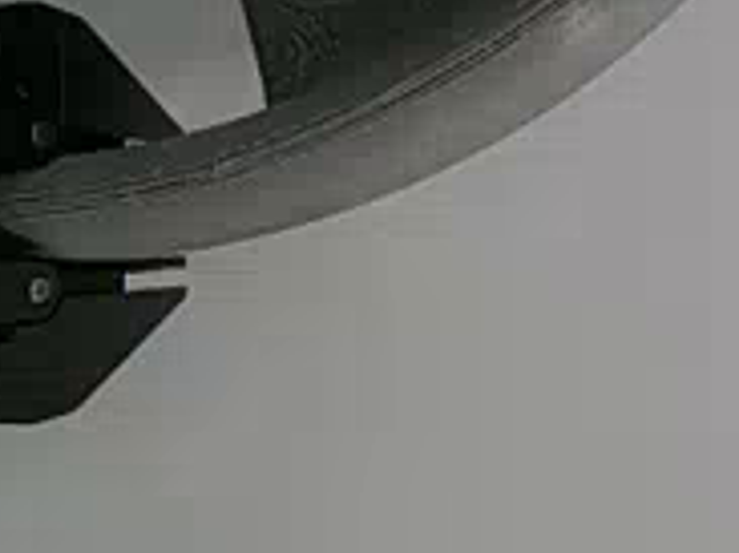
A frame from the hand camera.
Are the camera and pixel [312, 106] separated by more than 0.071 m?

yes

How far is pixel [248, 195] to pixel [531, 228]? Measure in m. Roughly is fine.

0.27 m

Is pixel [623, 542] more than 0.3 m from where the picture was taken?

yes

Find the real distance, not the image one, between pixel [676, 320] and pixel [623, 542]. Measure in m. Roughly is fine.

0.10 m

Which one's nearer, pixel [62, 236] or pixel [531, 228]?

pixel [62, 236]

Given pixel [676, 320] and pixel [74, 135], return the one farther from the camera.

pixel [676, 320]

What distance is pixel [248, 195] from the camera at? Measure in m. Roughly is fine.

0.12 m

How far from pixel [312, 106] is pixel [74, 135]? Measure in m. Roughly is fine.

0.04 m

